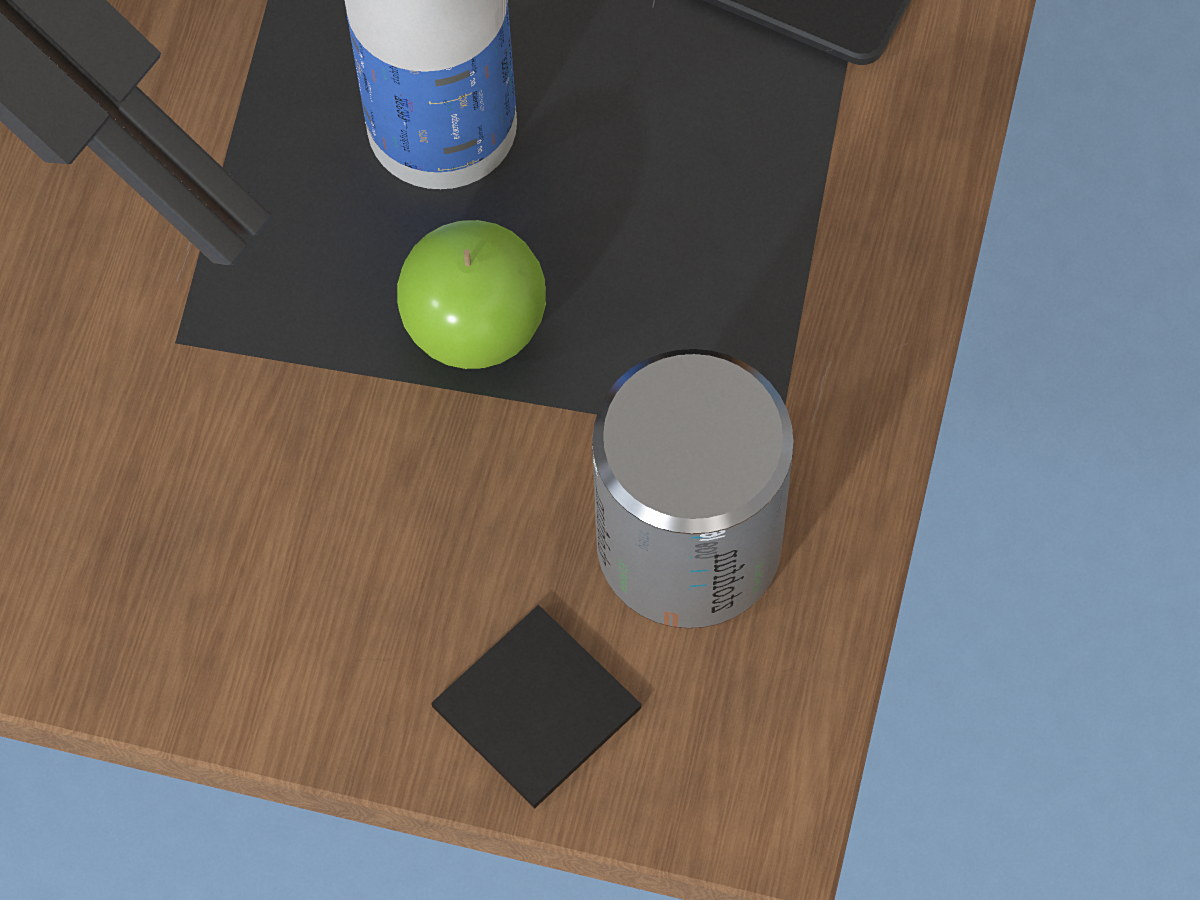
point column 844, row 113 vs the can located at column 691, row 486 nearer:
The can located at column 691, row 486.
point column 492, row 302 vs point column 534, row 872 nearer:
Point column 492, row 302.
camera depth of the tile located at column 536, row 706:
1191 millimeters.
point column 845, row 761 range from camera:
1186 millimeters.
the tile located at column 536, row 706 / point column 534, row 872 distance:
618 millimeters.
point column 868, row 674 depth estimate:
1200 millimeters.
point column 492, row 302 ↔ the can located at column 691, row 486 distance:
142 millimeters.
